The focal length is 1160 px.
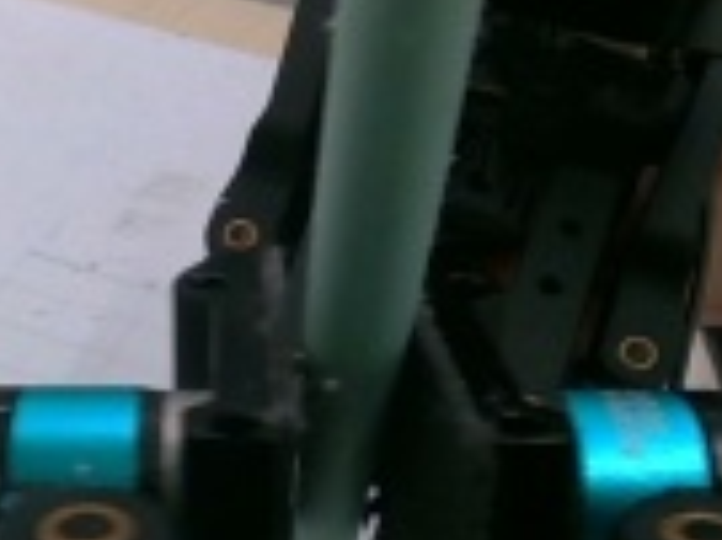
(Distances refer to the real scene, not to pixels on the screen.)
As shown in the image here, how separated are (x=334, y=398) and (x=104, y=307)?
31.2cm

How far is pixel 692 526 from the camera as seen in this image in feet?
0.24

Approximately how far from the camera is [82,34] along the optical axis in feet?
1.80

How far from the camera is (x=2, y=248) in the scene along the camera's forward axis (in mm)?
403

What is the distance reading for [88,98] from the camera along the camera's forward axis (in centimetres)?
50.0

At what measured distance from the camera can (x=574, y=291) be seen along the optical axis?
0.575 ft

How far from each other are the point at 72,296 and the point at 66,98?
13.8cm

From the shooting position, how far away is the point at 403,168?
83mm

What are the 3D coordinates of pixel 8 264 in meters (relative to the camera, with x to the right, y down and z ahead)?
(-0.125, -0.002, 0.397)

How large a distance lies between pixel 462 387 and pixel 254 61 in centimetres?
49.0

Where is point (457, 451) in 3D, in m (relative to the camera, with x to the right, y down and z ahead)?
(0.006, 0.012, 0.080)

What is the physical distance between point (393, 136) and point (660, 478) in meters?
0.03

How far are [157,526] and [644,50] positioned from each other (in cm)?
13.3

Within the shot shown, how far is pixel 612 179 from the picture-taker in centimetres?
18.3

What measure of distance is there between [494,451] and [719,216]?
16.5 centimetres

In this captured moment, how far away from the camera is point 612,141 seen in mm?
182

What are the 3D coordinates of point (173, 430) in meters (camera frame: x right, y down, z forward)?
(-0.014, 0.012, 0.082)

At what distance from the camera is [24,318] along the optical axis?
376 millimetres
